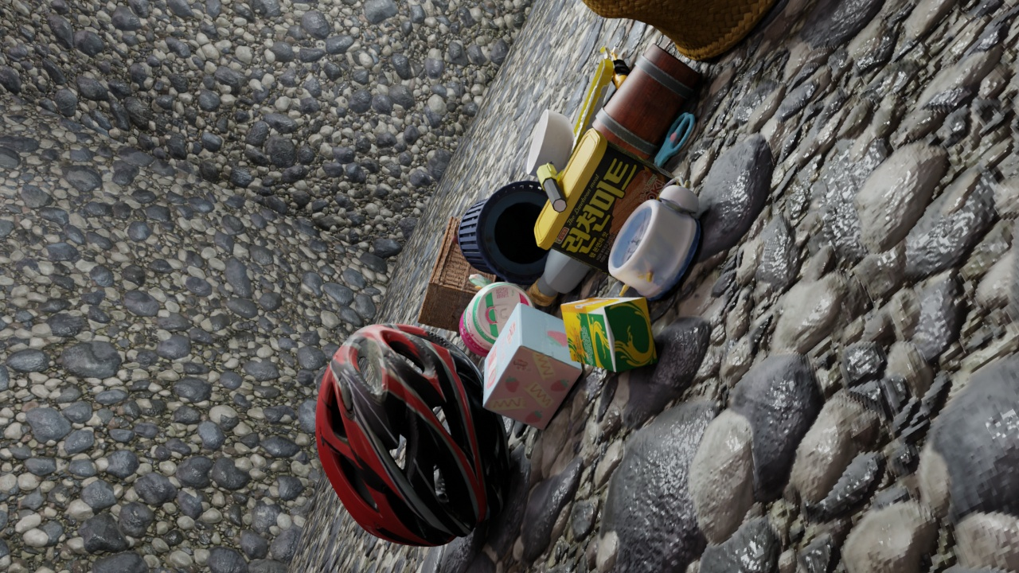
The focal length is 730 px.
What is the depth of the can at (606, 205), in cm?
78.3
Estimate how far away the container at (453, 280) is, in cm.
133.7
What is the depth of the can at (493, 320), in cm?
100.1
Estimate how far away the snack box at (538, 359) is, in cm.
82.7
